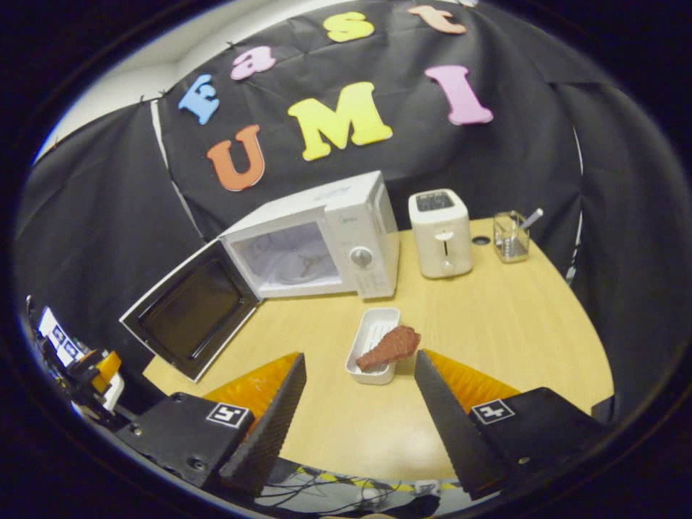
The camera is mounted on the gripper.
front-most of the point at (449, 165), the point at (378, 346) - the point at (378, 346)
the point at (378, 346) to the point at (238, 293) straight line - 42 centimeters
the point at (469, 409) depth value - 7 centimeters
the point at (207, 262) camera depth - 49 centimeters
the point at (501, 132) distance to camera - 57 centimeters
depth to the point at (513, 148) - 58 centimeters
